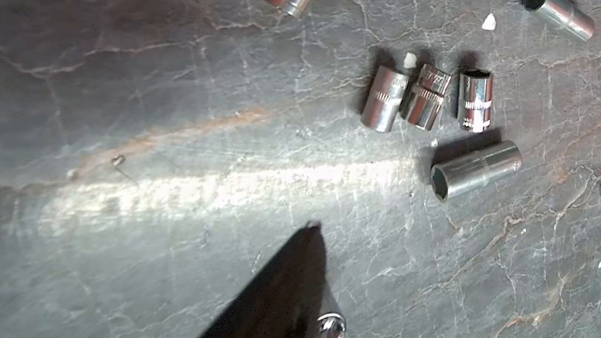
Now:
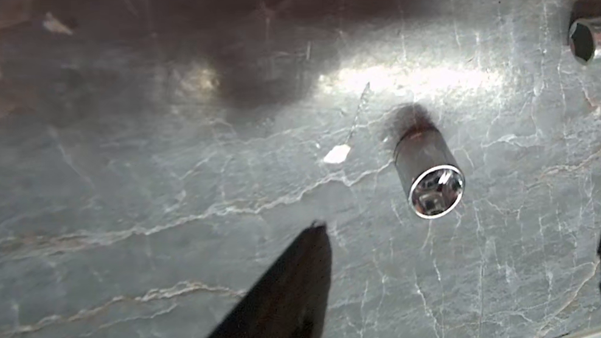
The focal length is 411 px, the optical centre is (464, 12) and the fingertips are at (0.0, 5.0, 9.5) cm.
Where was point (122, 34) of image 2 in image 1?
[29, 257]
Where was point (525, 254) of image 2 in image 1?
out of view
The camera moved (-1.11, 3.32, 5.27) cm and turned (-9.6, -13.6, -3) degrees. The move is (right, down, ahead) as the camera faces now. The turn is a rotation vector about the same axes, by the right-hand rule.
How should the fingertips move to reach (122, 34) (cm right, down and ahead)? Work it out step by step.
Match in image 1: (29, 257)
Lens distortion: small, but non-square pixels can throw off triangulation
Depth by eye ≈ 10.6 cm
Right of the camera = (x - centre x) · depth / focal length = (122 - 464) · 10.6 / 411 = -8.8 cm
Down from the camera = (y - centre y) · depth / focal length = (34 - 12) · 10.6 / 411 = 0.6 cm
From the fingertips = (right, down, depth) - fingertips = (-8.8, 0.6, 10.6) - (0.0, 5.0, 9.5) = (-8.8, -4.4, 1.1) cm
Between the fingers? no
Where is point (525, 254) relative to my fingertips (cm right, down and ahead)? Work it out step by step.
Match in image 1: out of view, so can't triangulate
Depth by eye ≈ 18.9 cm
Right of the camera ≈ 2.9 cm
Down from the camera ≈ 10.5 cm
From the fingertips = (right, down, depth) - fingertips = (2.9, 10.5, 18.9) - (0.0, 5.0, 9.5) = (2.9, 5.5, 9.4) cm
Between the fingers? no
